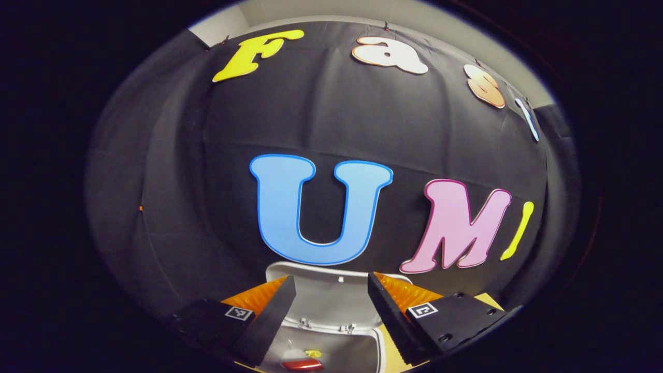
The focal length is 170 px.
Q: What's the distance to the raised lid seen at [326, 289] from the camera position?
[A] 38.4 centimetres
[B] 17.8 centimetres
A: [B] 17.8 centimetres
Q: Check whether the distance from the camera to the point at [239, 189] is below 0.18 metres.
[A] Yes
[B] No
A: [B] No
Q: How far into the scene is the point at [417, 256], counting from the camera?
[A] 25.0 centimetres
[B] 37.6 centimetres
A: [B] 37.6 centimetres
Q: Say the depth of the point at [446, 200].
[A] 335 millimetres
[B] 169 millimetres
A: [A] 335 millimetres
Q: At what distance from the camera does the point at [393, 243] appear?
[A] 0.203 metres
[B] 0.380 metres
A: [B] 0.380 metres
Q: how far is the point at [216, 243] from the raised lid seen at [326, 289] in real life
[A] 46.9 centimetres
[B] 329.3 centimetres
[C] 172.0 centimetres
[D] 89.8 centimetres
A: [A] 46.9 centimetres
